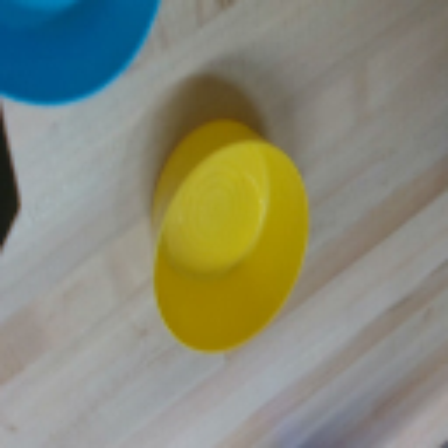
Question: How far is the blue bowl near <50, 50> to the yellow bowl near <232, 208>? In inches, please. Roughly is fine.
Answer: Approximately 6 in

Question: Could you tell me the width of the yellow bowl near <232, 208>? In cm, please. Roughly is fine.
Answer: Approximately 11 cm

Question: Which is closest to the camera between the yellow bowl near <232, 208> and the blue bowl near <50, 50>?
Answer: The blue bowl

